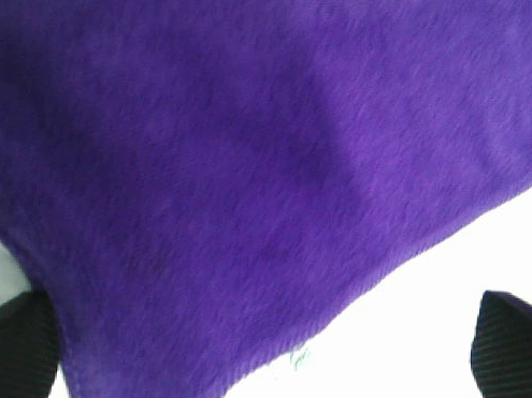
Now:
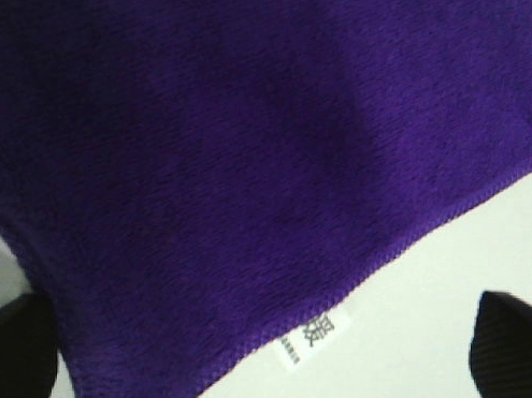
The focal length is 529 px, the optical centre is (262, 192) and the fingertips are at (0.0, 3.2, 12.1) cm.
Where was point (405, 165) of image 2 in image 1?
[377, 205]
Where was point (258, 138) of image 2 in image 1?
[246, 179]
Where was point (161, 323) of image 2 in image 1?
[160, 352]
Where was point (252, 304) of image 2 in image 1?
[241, 332]
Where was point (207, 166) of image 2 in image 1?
[200, 205]
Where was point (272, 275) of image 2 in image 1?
[260, 305]
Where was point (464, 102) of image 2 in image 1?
[427, 150]
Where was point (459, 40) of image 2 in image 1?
[420, 97]
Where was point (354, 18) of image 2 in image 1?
[329, 77]
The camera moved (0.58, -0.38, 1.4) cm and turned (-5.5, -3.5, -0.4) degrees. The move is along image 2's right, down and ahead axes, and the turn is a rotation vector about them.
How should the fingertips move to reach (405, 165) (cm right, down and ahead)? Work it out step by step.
Match in image 1: (377, 205)
Lens distortion: small
With the camera's turn undone = (377, 205) rotated by (5.5, 3.5, 0.4) degrees = (412, 155)
Disparity in y = 155 - 165 = -10 px
Pixels from centre = 155 - 192 = -37 px
Depth = (focal length * move down - pixels from centre * move ahead) / disparity = (529 * (-0.38) - (-37) * 1.4) / (-10) = (-201.02 - (-51.8)) / (-10) = -149.22 / (-10) = 14.9 cm
Right of the camera = (x - centre x) * depth / focal length = (405 - 262) * 14.9 / 529 = 4.0 cm
Down from the camera = (y - centre y) * depth / focal length = (165 - 192) * 14.9 / 529 = -0.8 cm
From the fingertips = (right, down, depth) - fingertips = (4.0, -0.8, 14.9) - (0.0, 3.2, 12.1) = (4.0, -4.0, 2.8) cm
Between the fingers? no
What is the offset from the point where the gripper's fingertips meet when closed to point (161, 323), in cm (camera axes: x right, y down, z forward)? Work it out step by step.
Match in image 1: (160, 352)
Lens distortion: small
With the camera's turn undone = (160, 352) rotated by (5.5, 3.5, 0.4) degrees = (194, 296)
Disparity in x = 194 - 161 = 33 px
Pixels from centre = 194 - 262 = -68 px
Depth = (focal length * move right - pixels from centre * move ahead) / disparity = (529 * 0.58 - (-68) * 1.4) / 33 = (306.82 - (-95.2)) / 33 = 402.02 / 33 = 12.2 cm
Right of the camera = (x - centre x) * depth / focal length = (161 - 262) * 12.2 / 529 = -2.3 cm
Down from the camera = (y - centre y) * depth / focal length = (323 - 192) * 12.2 / 529 = 3.0 cm
From the fingertips = (right, down, depth) - fingertips = (-2.3, 3.0, 12.2) - (0.0, 3.2, 12.1) = (-2.3, -0.2, 0.1) cm
Between the fingers? maybe
